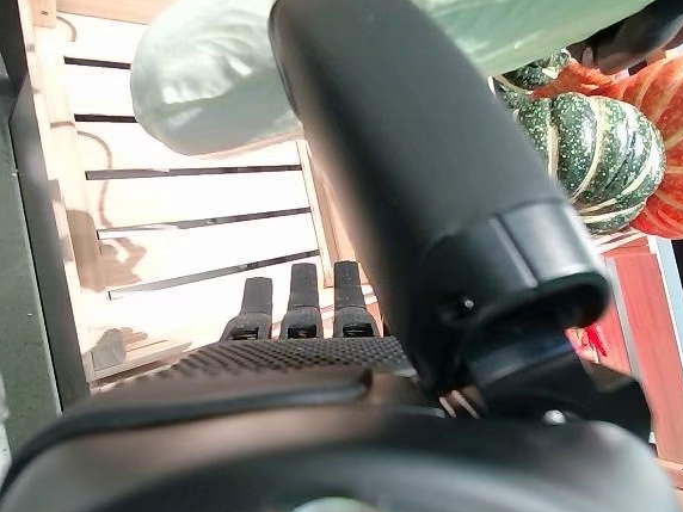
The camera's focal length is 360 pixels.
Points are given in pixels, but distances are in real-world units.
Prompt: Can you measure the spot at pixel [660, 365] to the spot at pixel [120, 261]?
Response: 0.805 m.

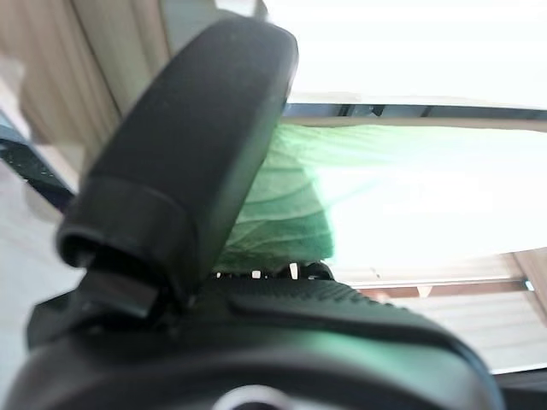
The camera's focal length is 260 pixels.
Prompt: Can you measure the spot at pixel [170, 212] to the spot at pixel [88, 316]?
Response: 0.025 m.

